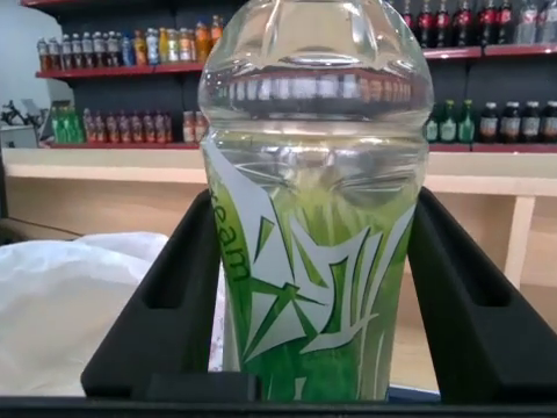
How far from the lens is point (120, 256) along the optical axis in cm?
43.9

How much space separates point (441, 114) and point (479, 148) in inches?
9.33

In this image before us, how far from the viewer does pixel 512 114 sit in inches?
65.39

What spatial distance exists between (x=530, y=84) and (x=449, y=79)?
0.359m

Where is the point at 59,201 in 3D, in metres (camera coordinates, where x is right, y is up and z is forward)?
(-0.408, 0.014, 0.713)

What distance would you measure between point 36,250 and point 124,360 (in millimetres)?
396

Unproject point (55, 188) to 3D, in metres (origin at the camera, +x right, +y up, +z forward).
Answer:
(-0.411, 0.037, 0.702)

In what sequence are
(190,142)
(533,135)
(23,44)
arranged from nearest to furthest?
(533,135) < (190,142) < (23,44)

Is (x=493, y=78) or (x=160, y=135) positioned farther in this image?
(x=160, y=135)

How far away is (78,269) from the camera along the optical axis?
421mm

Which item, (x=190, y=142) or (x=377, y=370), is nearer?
(x=377, y=370)

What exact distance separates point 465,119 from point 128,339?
1.999m

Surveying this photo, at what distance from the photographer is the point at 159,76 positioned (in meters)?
2.171

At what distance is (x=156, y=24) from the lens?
214.3 centimetres

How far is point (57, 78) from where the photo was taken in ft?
6.978

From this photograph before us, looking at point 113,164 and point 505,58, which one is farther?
point 505,58

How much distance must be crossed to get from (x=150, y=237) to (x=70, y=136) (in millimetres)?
1959

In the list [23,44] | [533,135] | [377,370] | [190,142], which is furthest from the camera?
[23,44]

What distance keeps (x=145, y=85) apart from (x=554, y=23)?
2056mm

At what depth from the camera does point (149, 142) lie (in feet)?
6.777

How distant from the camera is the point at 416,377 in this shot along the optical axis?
37.8 centimetres

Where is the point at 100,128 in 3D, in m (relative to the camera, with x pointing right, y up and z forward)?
(-0.981, 0.444, 2.102)

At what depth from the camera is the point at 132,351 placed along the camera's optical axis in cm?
6.8
